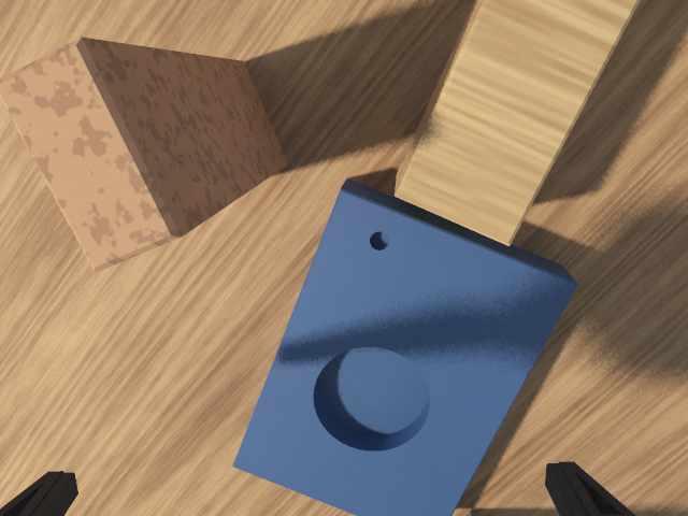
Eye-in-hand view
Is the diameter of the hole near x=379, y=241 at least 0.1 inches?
yes
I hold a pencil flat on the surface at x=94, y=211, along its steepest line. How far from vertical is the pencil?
roughly 90°
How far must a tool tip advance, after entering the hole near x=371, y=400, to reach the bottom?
roughly 0.3 inches
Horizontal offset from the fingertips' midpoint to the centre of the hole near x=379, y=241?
roughly 1.5 inches
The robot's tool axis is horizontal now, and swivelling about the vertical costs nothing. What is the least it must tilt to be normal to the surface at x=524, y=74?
roughly 90°
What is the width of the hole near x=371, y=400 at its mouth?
roughly 1.2 inches
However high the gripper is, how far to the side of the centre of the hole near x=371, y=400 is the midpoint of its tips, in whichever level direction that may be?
roughly 0.4 inches
